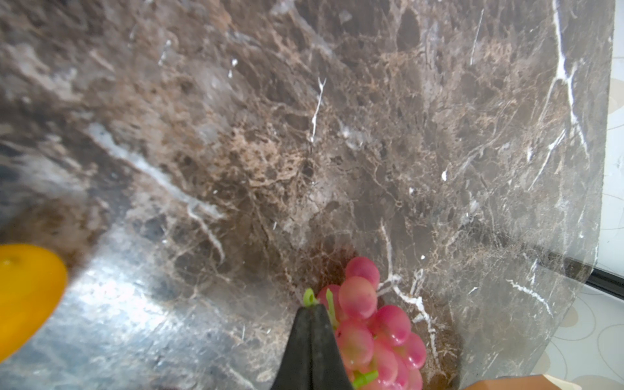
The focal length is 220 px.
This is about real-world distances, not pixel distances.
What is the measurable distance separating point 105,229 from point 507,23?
23.4 centimetres

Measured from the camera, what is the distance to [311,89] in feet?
0.306

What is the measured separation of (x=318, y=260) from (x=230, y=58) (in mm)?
94

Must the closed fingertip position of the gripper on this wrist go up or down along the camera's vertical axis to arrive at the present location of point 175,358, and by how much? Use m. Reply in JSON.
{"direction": "down", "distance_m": 0.017}

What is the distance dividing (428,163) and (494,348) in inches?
11.96

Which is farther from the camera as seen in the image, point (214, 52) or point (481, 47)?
point (481, 47)

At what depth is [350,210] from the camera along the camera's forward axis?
119 millimetres

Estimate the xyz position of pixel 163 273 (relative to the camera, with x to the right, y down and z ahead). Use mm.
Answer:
(-58, 29, 85)

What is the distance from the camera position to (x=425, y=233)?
0.510 ft

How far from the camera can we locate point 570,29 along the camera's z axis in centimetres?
17.4

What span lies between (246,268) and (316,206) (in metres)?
0.043

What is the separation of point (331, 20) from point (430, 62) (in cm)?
6.4

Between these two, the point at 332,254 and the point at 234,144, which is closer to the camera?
the point at 234,144

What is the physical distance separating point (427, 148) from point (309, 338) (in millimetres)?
119

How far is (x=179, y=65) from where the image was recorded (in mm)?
72

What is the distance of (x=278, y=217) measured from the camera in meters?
0.101

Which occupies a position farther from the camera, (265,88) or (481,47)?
(481,47)

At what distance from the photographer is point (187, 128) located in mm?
77

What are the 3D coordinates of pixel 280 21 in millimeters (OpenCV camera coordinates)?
(-12, -60, 82)

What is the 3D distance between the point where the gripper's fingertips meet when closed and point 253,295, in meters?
0.030

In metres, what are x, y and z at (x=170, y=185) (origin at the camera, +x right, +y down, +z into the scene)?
(-0.051, -0.003, 0.079)

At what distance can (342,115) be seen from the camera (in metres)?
0.103

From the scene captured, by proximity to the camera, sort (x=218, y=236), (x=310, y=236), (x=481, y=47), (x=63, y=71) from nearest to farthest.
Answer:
(x=63, y=71) < (x=218, y=236) < (x=310, y=236) < (x=481, y=47)

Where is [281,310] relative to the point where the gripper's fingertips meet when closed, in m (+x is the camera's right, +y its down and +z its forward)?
(-0.015, 0.007, 0.021)

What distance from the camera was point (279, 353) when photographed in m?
0.121

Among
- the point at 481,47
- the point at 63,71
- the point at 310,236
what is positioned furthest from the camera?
the point at 481,47

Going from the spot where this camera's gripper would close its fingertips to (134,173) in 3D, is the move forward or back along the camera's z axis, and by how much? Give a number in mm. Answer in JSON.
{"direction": "back", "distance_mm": 21}
